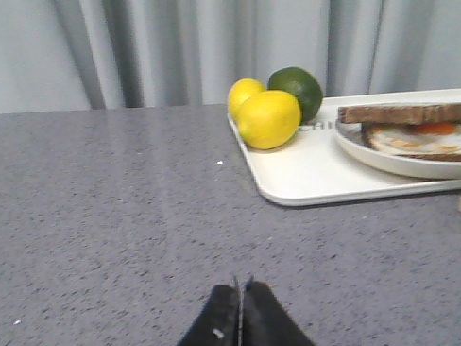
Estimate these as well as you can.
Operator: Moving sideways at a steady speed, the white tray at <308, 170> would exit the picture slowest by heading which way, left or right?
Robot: left
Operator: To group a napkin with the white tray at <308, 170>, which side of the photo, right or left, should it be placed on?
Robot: right
